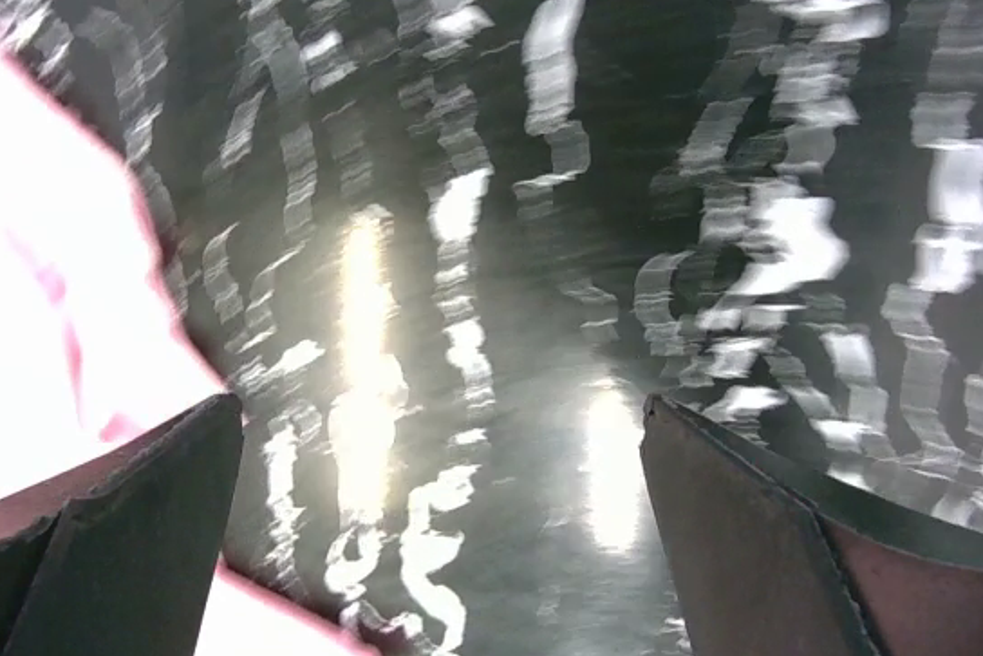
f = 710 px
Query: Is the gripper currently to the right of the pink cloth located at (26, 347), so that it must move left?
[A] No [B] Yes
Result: B
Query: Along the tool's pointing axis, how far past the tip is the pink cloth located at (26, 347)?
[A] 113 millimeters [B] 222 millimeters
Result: A
